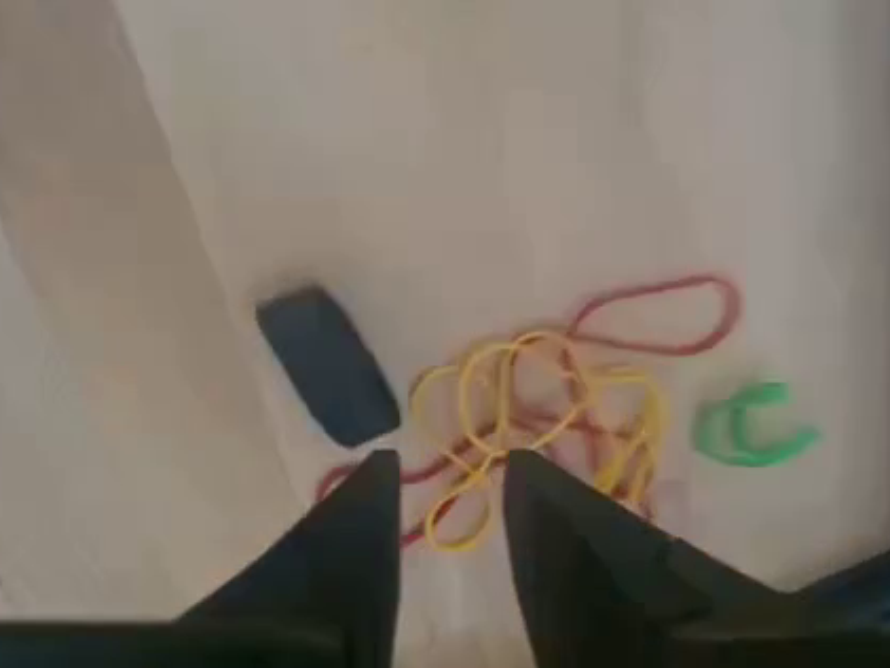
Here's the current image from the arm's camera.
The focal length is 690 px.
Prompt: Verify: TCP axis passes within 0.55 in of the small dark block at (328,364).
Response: no

